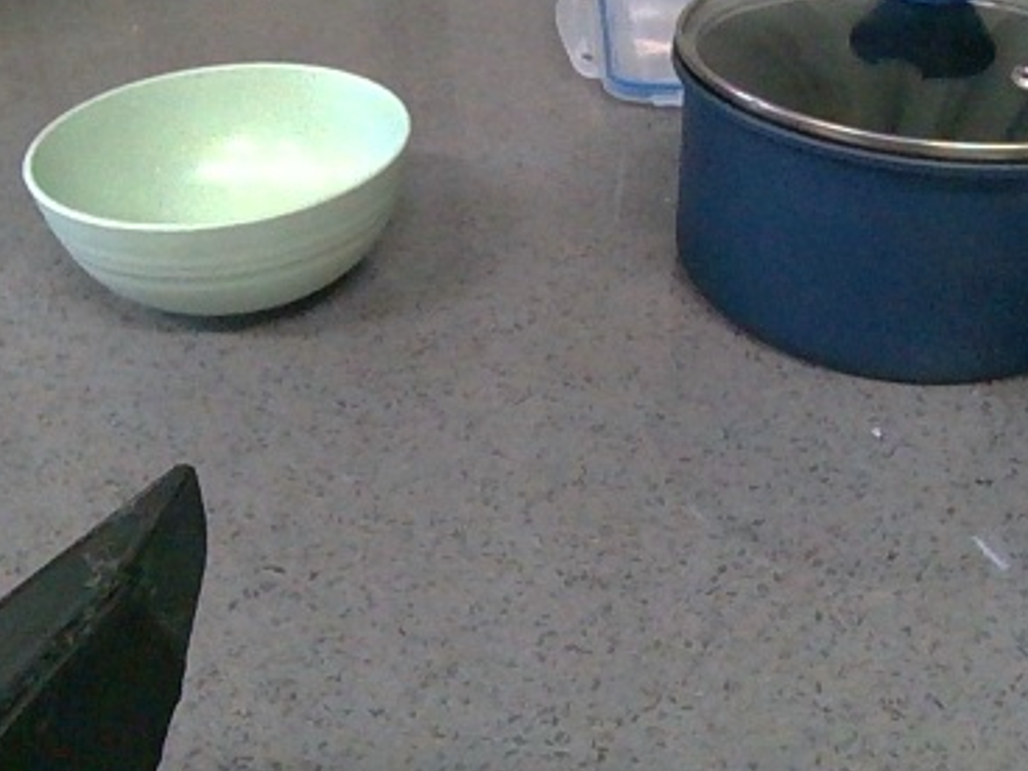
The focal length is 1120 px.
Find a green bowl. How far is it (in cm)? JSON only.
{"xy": [208, 191], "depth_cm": 44.3}
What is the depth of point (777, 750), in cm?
24.3
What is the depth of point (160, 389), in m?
0.354
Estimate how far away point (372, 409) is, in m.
0.346
